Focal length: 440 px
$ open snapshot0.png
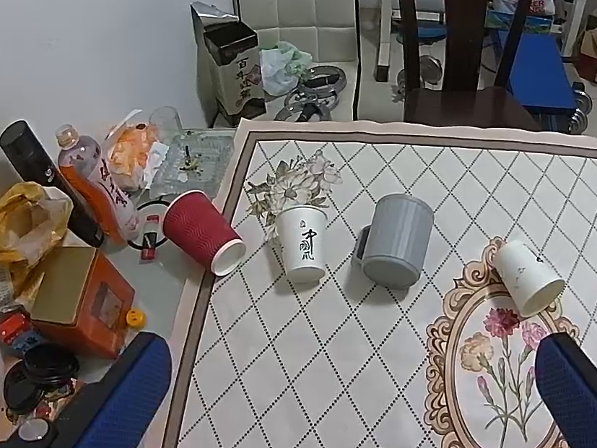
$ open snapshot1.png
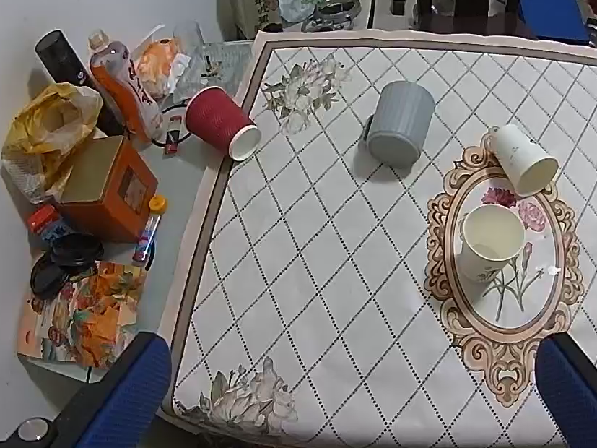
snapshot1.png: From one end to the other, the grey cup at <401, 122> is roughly thirteen centimetres.
